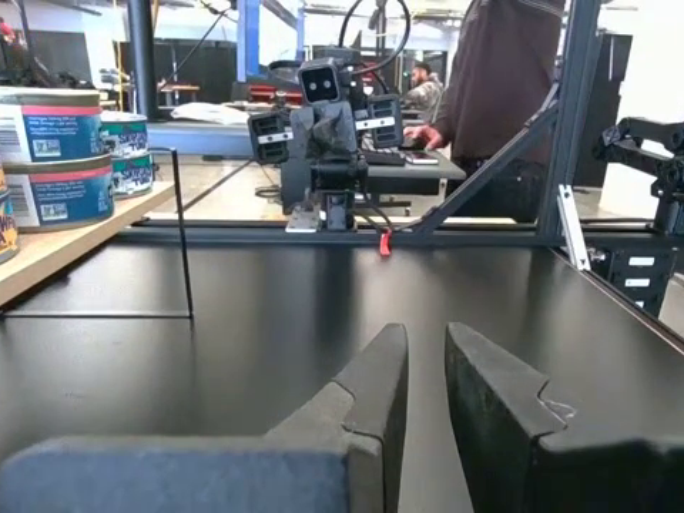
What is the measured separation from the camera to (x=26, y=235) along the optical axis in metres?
0.306

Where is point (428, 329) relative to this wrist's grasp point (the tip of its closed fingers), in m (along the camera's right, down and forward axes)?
(0.075, 0.060, 0.390)

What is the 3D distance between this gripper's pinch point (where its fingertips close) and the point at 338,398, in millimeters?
44

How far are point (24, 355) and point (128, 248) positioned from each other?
0.317m

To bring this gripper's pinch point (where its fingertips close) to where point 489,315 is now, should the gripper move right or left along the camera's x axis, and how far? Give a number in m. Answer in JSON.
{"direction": "right", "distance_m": 0.155}

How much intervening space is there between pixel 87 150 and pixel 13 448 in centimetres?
21.3

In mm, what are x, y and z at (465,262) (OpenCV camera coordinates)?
(191, 10, 698)

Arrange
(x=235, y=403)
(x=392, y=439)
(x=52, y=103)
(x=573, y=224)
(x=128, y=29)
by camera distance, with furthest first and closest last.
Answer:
(x=128, y=29) > (x=573, y=224) > (x=235, y=403) > (x=52, y=103) > (x=392, y=439)

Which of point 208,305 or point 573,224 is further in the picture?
point 573,224

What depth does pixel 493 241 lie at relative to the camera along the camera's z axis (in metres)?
0.787

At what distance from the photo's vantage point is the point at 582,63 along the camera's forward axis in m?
0.698

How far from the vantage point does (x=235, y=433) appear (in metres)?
0.345

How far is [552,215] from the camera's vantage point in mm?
776

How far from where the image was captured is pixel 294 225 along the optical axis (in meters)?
0.807

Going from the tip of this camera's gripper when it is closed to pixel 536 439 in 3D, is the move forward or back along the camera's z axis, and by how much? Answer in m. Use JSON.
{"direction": "back", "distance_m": 0.052}

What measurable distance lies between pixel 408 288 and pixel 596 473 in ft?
1.870

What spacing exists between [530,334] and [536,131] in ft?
1.347

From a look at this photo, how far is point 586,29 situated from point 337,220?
49.5cm

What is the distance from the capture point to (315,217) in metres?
0.851

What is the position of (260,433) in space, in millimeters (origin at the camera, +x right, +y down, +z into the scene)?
(-60, 131, 345)

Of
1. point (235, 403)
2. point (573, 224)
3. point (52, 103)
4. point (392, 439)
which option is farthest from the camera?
point (573, 224)

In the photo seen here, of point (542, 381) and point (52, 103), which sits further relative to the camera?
point (52, 103)

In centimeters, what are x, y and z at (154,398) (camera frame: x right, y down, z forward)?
(-15.0, 11.5, 38.5)

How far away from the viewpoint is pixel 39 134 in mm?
295

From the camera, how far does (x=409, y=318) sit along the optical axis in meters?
0.526

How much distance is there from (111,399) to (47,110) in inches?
8.73

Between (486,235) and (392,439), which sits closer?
(392,439)
